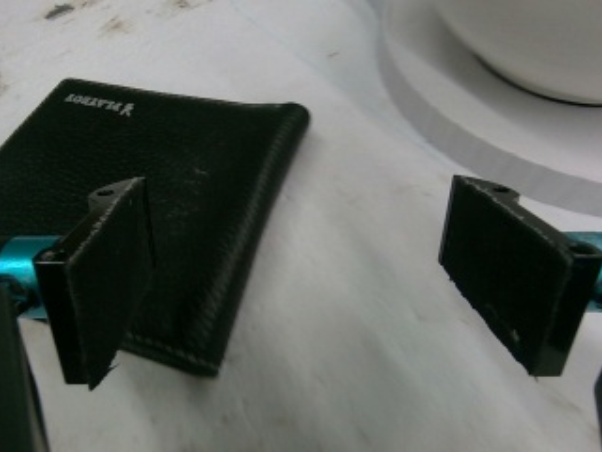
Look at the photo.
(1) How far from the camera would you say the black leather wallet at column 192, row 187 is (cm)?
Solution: 13 centimeters
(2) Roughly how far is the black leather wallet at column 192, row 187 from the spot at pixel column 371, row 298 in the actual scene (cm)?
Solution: 7 centimeters
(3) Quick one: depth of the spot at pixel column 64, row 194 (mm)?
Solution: 133 millimeters
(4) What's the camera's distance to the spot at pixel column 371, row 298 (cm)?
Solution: 13 centimeters
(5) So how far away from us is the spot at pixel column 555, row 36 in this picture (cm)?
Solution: 12 centimeters
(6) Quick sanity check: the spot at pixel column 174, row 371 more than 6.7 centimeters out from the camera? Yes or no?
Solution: yes
